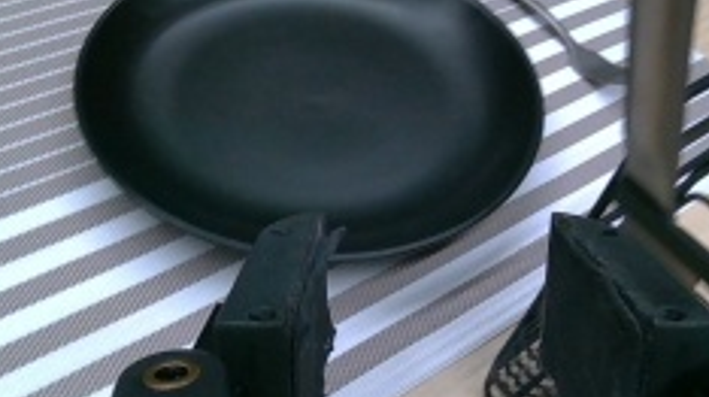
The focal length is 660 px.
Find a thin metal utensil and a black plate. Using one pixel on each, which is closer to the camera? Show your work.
Thin metal utensil: at (601, 74), depth ≈ 36.2 cm
Black plate: at (307, 83), depth ≈ 32.3 cm
Comparison: 32.3 < 36.2
Closer: black plate
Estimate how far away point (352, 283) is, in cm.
26.8
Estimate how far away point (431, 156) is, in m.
0.305
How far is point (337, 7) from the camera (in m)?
0.355
